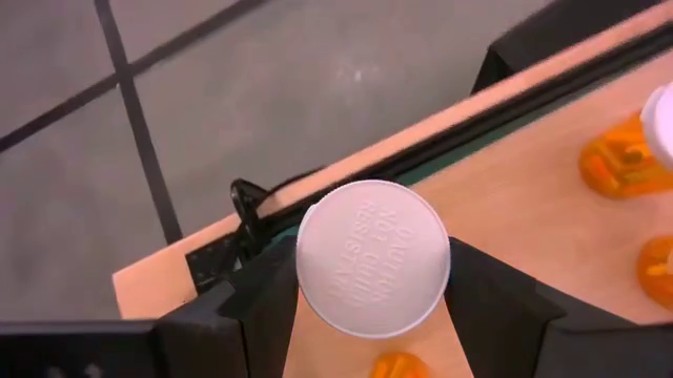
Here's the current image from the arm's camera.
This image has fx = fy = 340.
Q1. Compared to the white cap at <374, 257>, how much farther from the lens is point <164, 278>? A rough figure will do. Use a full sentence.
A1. Seen from the camera, point <164, 278> lies further off than the white cap at <374, 257> by about 0.3 metres.

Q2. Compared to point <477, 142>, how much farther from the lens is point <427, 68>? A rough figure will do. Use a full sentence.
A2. Seen from the camera, point <427, 68> lies further off than point <477, 142> by about 0.9 metres.

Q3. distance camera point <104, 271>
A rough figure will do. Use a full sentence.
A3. From the viewpoint of this photo, point <104, 271> is 1.4 metres away.

